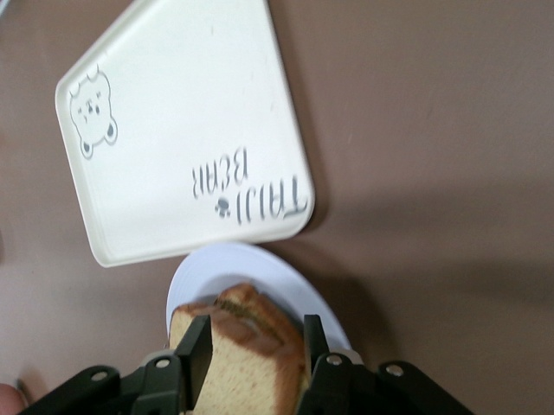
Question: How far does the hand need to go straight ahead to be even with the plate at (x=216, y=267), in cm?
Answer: 14.4

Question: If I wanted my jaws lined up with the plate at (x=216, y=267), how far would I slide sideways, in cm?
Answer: 4.5 left

